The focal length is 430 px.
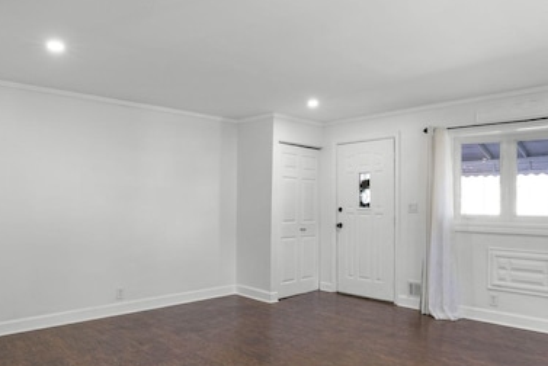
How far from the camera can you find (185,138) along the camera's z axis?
5.99 meters

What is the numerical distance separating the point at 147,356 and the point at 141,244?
1.94 m

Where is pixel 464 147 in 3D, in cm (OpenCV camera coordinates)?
(234, -43, 504)

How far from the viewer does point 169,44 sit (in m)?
3.50

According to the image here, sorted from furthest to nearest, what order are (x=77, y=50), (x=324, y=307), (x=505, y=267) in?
(x=324, y=307), (x=505, y=267), (x=77, y=50)

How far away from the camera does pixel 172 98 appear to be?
525 centimetres

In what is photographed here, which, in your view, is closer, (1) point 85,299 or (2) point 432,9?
(2) point 432,9

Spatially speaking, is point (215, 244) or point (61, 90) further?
point (215, 244)

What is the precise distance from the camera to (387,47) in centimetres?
338

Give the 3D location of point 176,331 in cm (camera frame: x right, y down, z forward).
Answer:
(-100, 157, 450)

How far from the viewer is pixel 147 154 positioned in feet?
18.5

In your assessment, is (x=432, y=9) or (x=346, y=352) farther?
(x=346, y=352)

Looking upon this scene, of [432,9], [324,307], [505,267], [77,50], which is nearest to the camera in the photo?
[432,9]

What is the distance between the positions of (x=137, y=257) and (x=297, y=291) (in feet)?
7.32

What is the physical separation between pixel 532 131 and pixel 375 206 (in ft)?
7.08

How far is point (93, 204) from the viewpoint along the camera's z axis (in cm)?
519

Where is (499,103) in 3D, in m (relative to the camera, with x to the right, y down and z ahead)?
(2.54, -0.89, 4.63)

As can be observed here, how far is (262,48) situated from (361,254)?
11.4ft

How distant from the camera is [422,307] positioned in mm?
4990

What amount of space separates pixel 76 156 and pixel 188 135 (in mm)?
1446

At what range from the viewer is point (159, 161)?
573cm

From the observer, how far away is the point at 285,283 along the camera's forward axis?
5.96 m

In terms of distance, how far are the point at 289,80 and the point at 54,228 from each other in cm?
302
